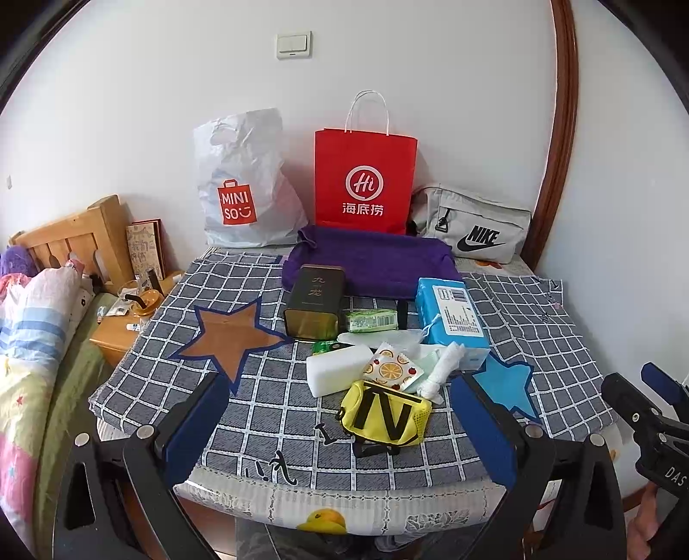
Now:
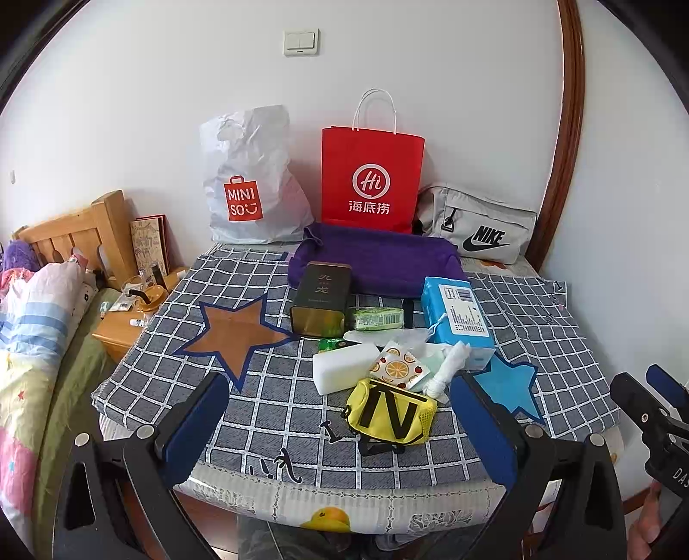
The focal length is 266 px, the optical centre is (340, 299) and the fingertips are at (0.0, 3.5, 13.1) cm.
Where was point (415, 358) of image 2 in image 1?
[409, 359]
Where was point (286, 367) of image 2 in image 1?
[281, 370]
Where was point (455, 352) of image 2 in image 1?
[449, 353]
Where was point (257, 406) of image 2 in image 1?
[252, 408]
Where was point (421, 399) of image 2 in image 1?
[415, 401]
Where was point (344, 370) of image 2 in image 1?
[338, 372]
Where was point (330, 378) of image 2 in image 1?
[324, 380]
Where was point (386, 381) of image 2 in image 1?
[380, 383]
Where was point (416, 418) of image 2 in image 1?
[410, 419]
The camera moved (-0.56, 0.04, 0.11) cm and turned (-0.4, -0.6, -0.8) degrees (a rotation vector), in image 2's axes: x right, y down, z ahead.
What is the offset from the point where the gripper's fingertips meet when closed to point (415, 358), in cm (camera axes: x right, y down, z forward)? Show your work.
Same point in image 1: (409, 359)
Lens distortion: small
With the camera's turn undone = (409, 359) rotated by (0.4, 0.6, 0.8) degrees = (411, 358)
Shift in x = 411 − 415 = -4 px, too small to triangulate
Depth ≈ 30.5 cm
Right of the camera ≈ 9.0 cm
Down from the camera ≈ 7.1 cm
From the fingertips = (right, down, depth) − fingertips = (9.0, 7.1, 30.5) − (0.0, 3.5, 13.1) = (9.0, 3.6, 17.4) cm
Between the fingers? no
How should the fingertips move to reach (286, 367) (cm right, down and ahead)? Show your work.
Same point in image 1: (281, 370)
Lens distortion: small
With the camera's turn undone = (281, 370) rotated by (0.4, 0.6, 0.8) degrees = (283, 367)
Shift in x = 283 − 286 = -3 px, too small to triangulate
Depth ≈ 35.2 cm
Right of the camera ≈ -7.4 cm
Down from the camera ≈ 9.4 cm
From the fingertips = (right, down, depth) − fingertips = (-7.4, 9.4, 35.2) − (0.0, 3.5, 13.1) = (-7.4, 5.9, 22.1) cm
Between the fingers? no
